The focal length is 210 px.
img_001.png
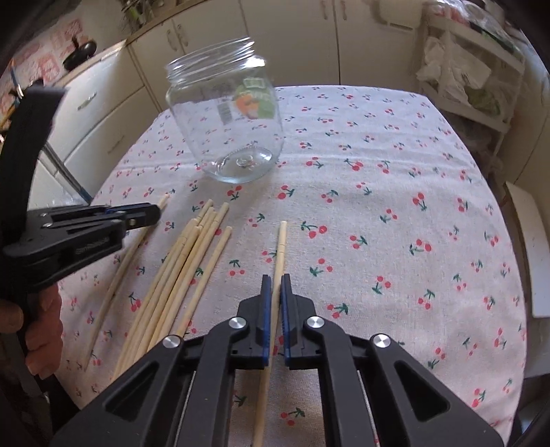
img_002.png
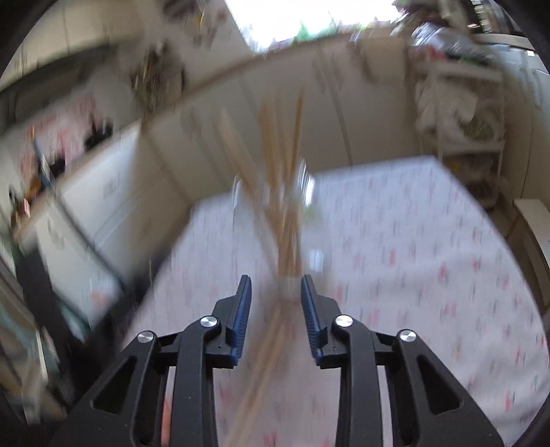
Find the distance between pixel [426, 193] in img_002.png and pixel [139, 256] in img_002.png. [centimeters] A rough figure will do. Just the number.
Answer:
131
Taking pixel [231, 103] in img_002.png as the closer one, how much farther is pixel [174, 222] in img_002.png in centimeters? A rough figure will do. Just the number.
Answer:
46
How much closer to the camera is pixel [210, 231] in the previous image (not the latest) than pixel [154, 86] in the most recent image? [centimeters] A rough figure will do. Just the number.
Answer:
100
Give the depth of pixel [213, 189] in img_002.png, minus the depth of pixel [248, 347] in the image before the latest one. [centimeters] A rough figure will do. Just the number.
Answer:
122
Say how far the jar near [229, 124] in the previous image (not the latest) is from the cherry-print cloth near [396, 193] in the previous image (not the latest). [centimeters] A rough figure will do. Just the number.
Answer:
14
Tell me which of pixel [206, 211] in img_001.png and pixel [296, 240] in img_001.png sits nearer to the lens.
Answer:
pixel [296, 240] in img_001.png
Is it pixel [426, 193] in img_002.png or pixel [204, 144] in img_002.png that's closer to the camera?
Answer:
pixel [426, 193] in img_002.png
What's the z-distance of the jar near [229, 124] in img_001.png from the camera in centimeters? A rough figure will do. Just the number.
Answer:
14
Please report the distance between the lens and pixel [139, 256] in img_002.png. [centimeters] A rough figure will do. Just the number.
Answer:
105
